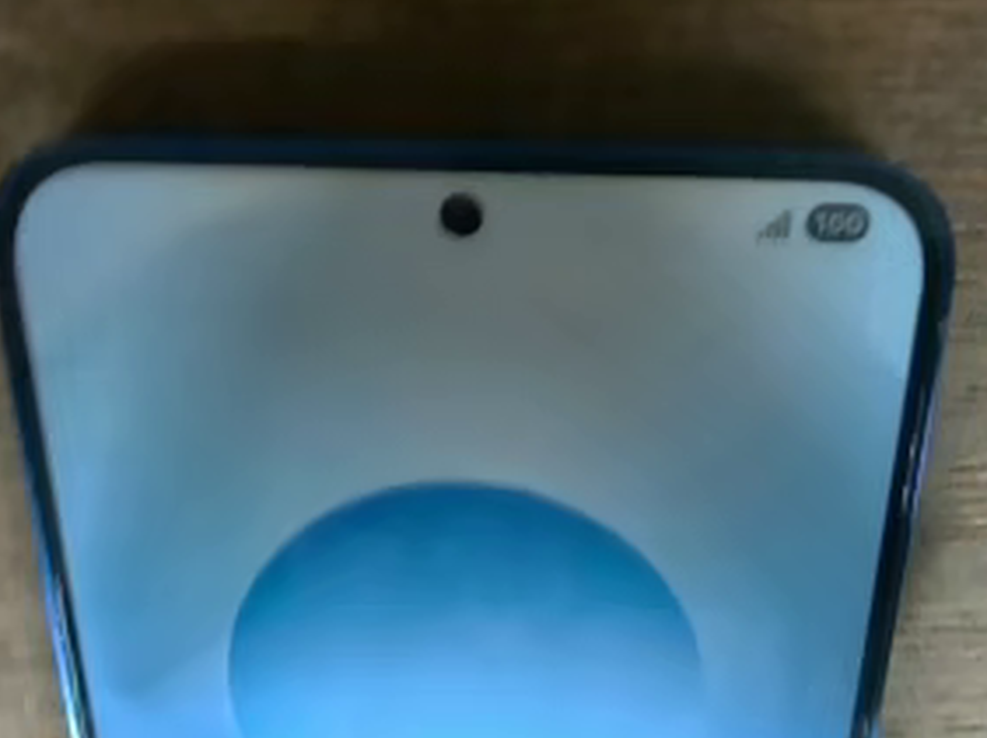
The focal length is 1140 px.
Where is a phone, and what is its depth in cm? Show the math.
Location: (477, 407)
Opposite edges: (50, 608), (894, 608)
Size in the image = 894 − 50 = 844 px
Physical size ≈ 7.5 cm
Depth = focal length × physical size / size in the image = 1140 × 7.5 / 844 = 10.1 cm
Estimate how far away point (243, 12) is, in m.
0.091
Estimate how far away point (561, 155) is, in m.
0.087
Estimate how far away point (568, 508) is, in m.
0.095
